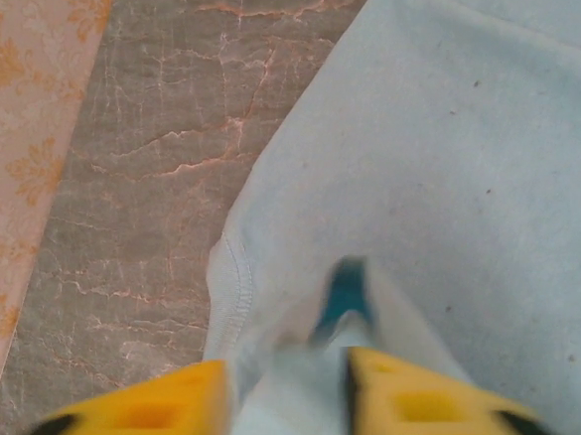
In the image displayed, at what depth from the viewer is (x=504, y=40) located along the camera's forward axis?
0.588ft

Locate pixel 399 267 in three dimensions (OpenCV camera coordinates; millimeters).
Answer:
(53, 24, 191)

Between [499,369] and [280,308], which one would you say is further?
[280,308]

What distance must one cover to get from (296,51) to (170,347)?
0.613ft

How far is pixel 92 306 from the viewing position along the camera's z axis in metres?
0.257

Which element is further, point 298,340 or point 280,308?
point 280,308

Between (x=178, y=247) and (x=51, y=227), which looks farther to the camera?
(x=51, y=227)

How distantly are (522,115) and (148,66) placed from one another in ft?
0.696

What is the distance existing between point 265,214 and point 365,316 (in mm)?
76

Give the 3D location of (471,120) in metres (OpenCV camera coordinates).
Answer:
(0.083, -0.045, 0.182)

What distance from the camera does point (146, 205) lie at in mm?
244

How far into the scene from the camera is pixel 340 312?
0.185 m

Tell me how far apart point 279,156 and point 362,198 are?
51mm

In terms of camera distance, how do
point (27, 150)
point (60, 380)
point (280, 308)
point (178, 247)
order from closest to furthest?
1. point (280, 308)
2. point (178, 247)
3. point (60, 380)
4. point (27, 150)

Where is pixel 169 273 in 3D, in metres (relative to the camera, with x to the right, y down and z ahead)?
(-0.074, 0.034, 0.236)

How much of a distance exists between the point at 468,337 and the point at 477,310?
0.043 feet

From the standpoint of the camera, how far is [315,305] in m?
0.196

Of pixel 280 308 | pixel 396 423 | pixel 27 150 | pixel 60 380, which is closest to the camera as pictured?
pixel 396 423

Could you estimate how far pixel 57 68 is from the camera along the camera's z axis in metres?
0.296

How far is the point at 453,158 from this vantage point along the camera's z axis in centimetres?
18.4

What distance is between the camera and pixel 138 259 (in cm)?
24.5

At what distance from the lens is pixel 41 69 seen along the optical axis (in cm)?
28.5

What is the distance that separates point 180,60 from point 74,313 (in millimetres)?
183
